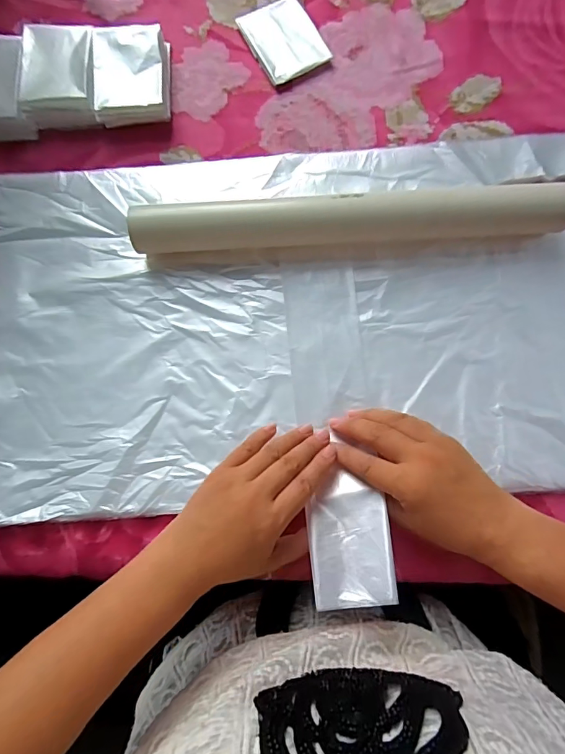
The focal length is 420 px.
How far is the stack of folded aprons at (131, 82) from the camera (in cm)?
40.3
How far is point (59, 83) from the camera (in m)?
0.38
